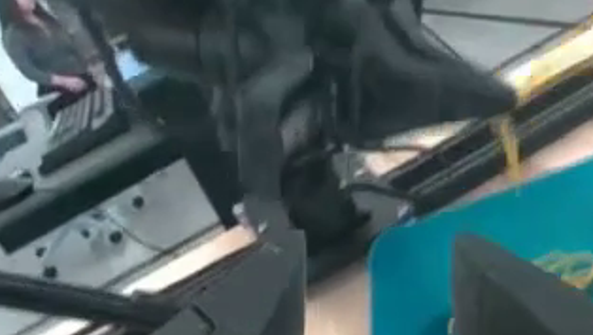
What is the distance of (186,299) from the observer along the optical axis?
1.668ft

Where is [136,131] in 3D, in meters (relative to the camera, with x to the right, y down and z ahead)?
(-0.259, -0.059, 1.009)

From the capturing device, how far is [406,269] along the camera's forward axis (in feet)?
1.276

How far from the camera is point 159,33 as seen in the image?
0.995ft

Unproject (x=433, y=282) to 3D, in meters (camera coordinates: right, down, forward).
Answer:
(0.089, 0.074, 0.396)

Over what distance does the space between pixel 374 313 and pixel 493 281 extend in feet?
0.837

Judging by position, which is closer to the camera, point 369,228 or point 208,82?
point 208,82

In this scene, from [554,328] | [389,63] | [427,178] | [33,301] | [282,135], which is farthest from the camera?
[427,178]

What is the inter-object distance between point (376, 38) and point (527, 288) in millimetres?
214

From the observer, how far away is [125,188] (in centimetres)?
97.0

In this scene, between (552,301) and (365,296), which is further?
(365,296)

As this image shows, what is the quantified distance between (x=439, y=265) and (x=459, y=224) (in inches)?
1.24

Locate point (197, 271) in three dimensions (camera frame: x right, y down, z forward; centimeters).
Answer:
(-9.6, 10.1, 60.9)

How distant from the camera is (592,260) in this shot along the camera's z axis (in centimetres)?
35.8

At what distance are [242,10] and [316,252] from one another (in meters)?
0.256

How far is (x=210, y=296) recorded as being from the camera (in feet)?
0.259

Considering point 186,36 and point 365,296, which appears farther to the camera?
point 365,296

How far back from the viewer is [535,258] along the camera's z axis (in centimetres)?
38.7

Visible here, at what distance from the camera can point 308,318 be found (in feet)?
1.537

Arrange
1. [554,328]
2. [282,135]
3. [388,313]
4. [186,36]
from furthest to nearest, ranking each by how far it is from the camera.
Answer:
[388,313] → [186,36] → [282,135] → [554,328]

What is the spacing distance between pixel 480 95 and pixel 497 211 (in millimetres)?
124

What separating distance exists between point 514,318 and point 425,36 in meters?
0.240

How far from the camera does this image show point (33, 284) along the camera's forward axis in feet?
1.530
